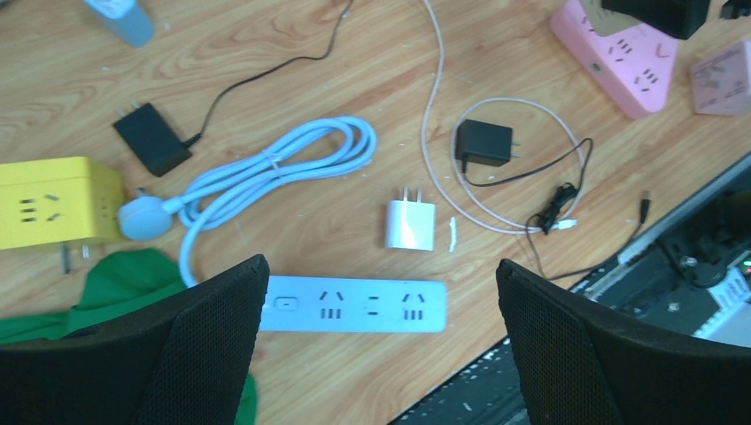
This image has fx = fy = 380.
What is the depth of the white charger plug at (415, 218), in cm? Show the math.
Actual size ≈ 4.3 cm
Edges: (386, 217), (435, 220)
Size in pixels = √((435 - 386)² + (220 - 217)²) = 49 px
Distance = focal length × actual size / size in pixels = 380 × 4.3 / 49 = 33.3 cm
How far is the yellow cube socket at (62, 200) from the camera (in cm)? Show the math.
Actual size ≈ 5.9 cm
Edges: (59, 157), (65, 243)
Size in pixels = √((65 - 59)² + (243 - 157)²) = 86 px
Distance = focal length × actual size / size in pixels = 380 × 5.9 / 86 = 26.1 cm
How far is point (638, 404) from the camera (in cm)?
6.6
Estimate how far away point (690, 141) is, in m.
0.44
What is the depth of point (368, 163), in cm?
36.3
